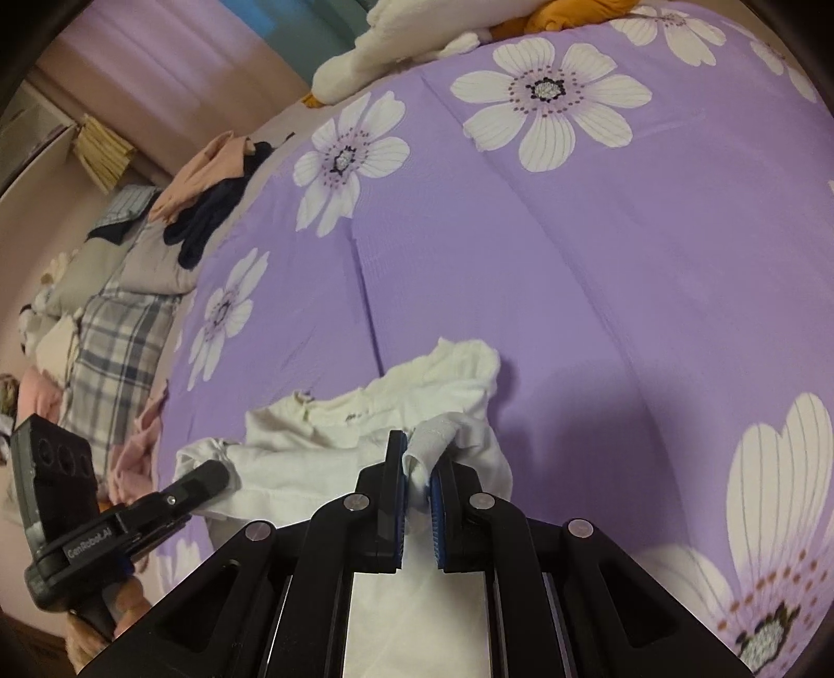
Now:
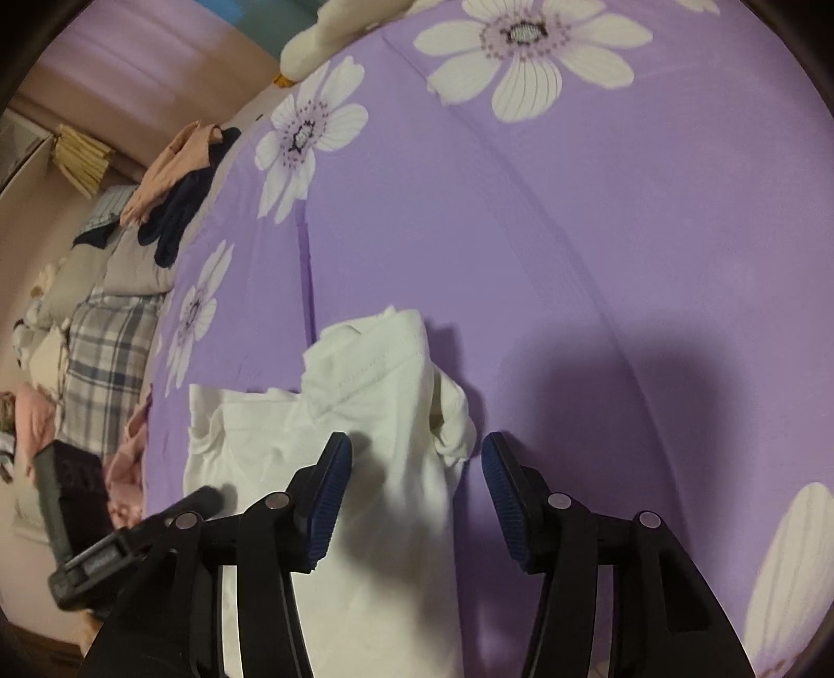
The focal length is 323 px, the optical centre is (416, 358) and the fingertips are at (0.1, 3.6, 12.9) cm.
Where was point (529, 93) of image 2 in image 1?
[549, 147]
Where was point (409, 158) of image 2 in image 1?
[449, 193]
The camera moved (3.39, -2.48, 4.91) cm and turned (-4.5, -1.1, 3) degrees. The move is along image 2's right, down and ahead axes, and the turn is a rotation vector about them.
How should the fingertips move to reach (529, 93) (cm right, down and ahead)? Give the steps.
Match in image 1: (549, 147)
Lens distortion: too large to triangulate
Depth by eye ≈ 16.6 cm
Right of the camera ≈ 8.3 cm
Down from the camera ≈ -19.5 cm
From the fingertips = (right, down, depth) − fingertips = (8.3, -19.5, 16.6) − (0.1, 3.6, 12.9) = (8.2, -23.1, 3.7) cm
Between the fingers? no
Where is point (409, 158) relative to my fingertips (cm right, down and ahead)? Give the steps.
Match in image 1: (449, 193)
Lens distortion: too large to triangulate
Depth by eye ≈ 21.4 cm
Right of the camera ≈ -0.5 cm
Down from the camera ≈ -15.4 cm
From the fingertips = (right, down, depth) − fingertips = (-0.5, -15.4, 21.4) − (0.1, 3.6, 12.9) = (-0.6, -19.0, 8.5) cm
Between the fingers? no
